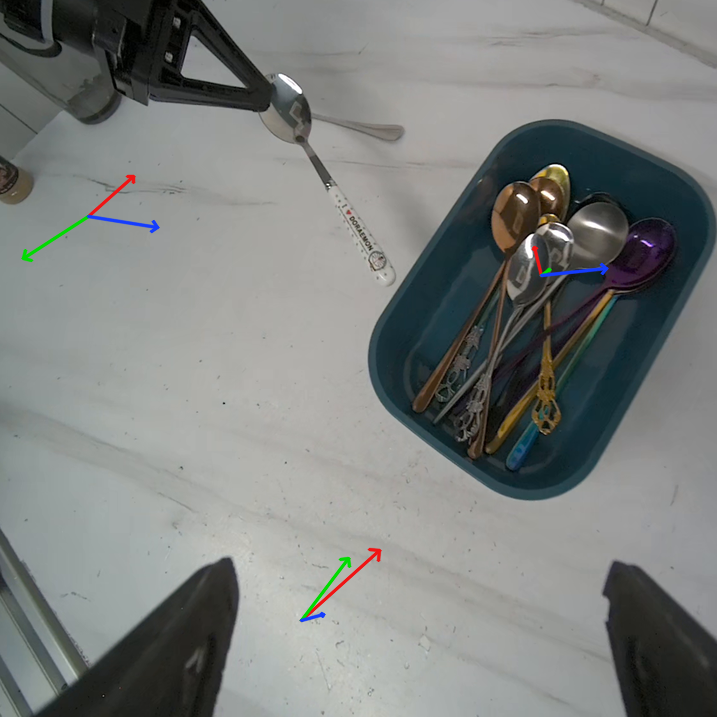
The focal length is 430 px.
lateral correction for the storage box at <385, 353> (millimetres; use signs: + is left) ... 27
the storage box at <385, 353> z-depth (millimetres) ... 309
